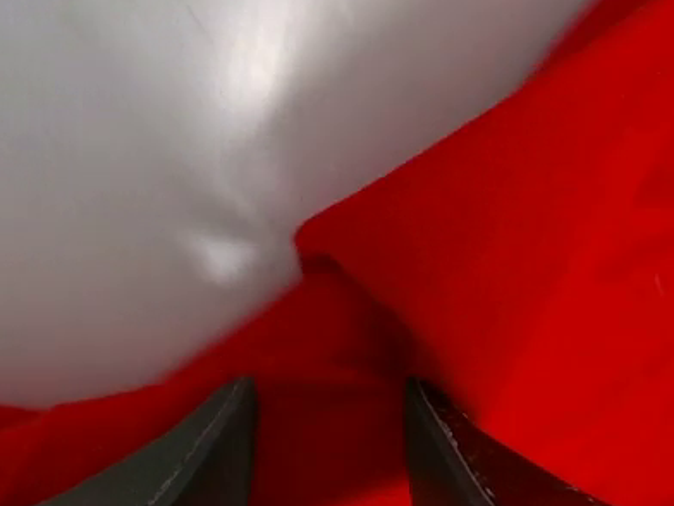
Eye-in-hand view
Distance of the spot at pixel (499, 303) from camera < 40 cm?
yep
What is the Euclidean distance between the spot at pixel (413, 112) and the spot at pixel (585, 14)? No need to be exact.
0.05 m
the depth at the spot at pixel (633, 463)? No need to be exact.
0.24 m
